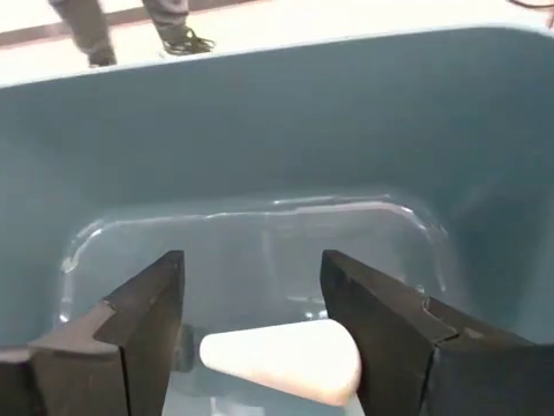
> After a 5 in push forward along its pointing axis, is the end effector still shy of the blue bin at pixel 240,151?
No.
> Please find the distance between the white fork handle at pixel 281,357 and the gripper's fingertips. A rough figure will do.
0.03 m.
